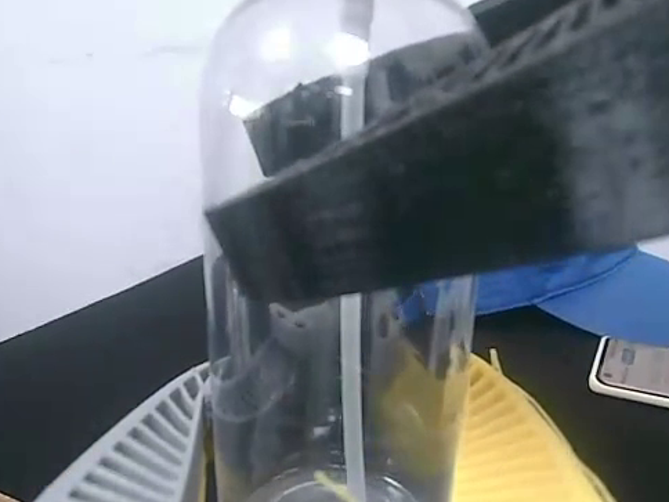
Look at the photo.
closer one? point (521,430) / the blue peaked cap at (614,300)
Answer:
point (521,430)
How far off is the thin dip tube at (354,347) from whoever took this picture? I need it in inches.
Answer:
3.8 inches
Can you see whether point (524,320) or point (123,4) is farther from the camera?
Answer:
point (123,4)
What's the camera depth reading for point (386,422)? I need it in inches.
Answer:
3.9 inches
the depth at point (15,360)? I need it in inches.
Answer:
21.5 inches
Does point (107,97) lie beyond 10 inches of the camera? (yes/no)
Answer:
yes
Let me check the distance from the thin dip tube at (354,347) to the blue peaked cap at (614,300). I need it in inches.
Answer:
17.7 inches
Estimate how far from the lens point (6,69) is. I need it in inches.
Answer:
35.3 inches
